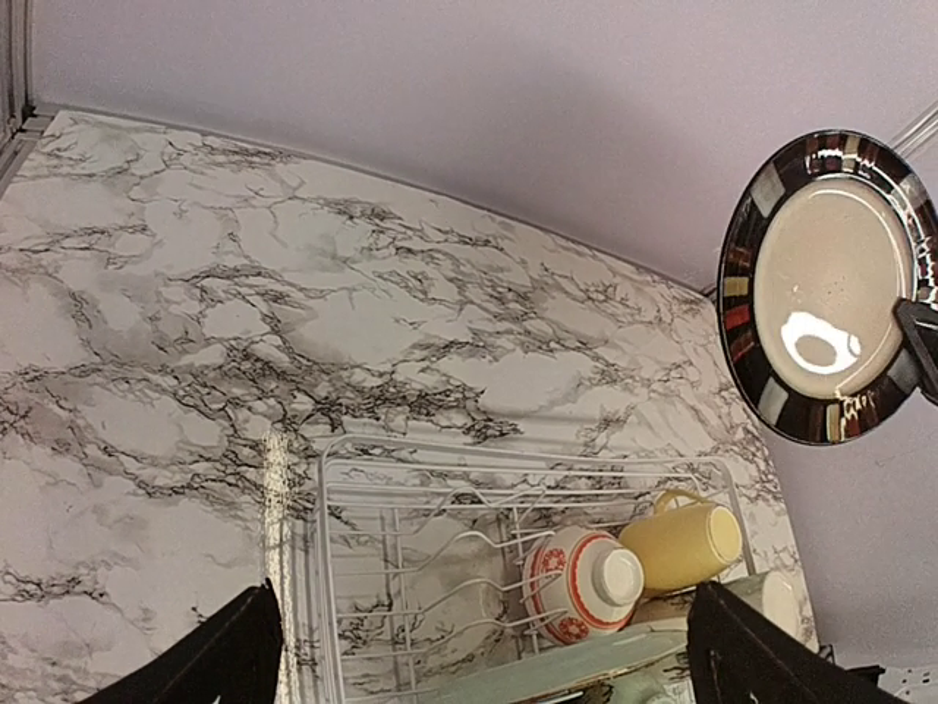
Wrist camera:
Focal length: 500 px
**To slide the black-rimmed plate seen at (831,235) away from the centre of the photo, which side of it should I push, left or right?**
Left

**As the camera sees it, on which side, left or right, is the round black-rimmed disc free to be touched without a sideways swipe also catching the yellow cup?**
Right

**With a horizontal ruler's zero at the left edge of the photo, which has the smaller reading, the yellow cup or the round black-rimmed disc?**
The yellow cup

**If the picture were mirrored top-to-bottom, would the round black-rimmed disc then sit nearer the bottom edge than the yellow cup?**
Yes

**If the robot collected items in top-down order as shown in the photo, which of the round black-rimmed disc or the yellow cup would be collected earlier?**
The round black-rimmed disc

